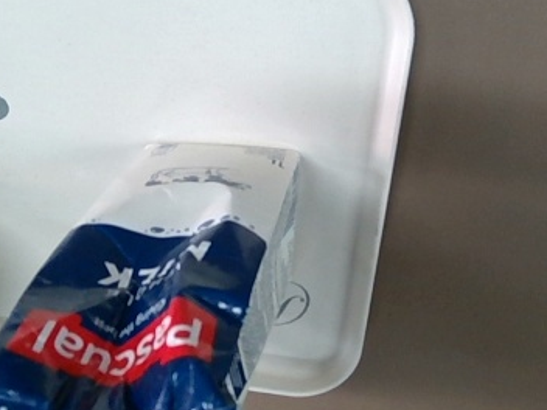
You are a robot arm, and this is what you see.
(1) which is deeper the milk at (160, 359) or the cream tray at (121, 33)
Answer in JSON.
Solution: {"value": "cream tray"}
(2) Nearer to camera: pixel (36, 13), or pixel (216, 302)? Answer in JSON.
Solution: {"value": "pixel (216, 302)"}
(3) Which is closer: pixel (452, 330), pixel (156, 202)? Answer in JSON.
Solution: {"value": "pixel (156, 202)"}
